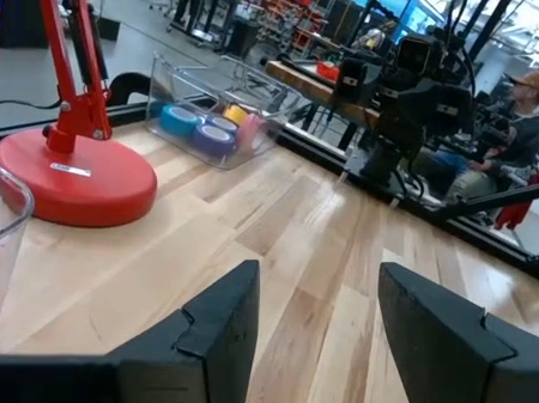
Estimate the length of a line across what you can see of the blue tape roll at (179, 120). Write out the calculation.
Physical size ≈ 5.1 cm
Edges: (162, 114), (193, 129)
Size in the image = √((193 - 162)² + (129 - 114)²) = 34 px
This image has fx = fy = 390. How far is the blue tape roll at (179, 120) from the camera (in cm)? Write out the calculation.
Distance from the camera = focal length · physical size / size in the image = 390 · 5.1 / 34 = 58.5 cm
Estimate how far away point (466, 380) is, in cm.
6.5
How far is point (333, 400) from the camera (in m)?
0.296
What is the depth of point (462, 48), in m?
0.598
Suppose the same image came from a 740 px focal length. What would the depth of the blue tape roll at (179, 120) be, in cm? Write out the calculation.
Distance from the camera = focal length · physical size / size in the image = 740 · 5.1 / 34 = 111.0 cm
